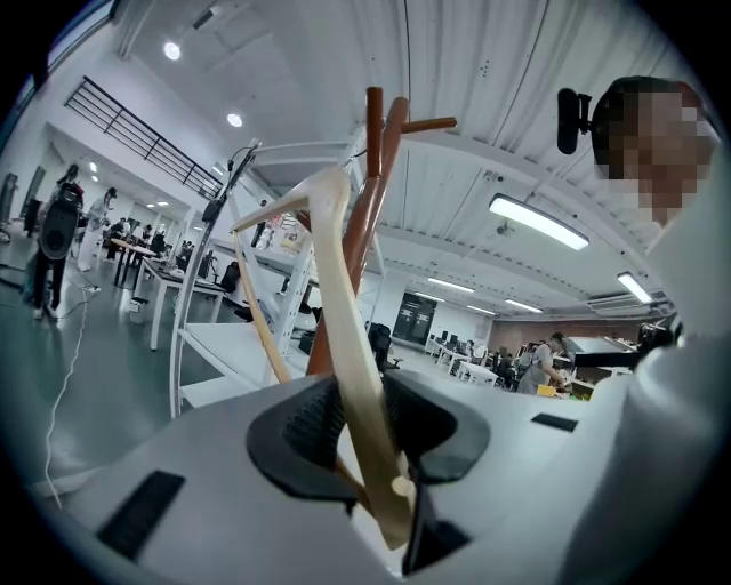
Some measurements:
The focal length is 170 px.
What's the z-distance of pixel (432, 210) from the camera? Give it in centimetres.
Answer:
Roughly 225.3cm from the viewpoint.
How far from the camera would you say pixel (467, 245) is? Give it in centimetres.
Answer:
277.7cm or so.
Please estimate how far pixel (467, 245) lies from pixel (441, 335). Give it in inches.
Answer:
~97.0in
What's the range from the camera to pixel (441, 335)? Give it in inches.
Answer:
The depth is 165.5in.
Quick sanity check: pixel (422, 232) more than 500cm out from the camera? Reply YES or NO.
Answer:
NO
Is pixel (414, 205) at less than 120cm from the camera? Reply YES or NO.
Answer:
NO
